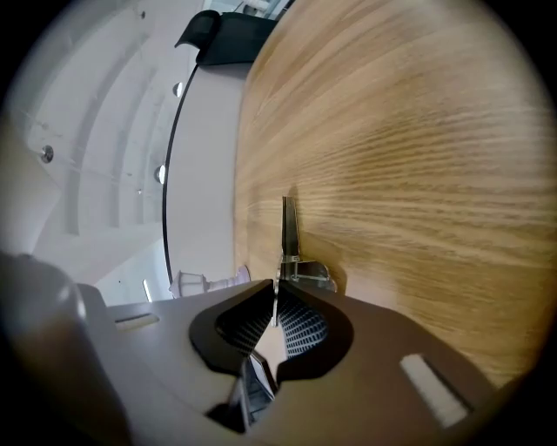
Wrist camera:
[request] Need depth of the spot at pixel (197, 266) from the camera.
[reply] Approximately 16.3 in
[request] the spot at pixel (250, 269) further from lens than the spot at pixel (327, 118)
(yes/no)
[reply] Yes
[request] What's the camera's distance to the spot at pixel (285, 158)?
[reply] Approximately 6.3 in
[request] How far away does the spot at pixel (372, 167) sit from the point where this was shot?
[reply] Approximately 2.8 in
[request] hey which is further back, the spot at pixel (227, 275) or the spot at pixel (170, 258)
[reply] The spot at pixel (227, 275)
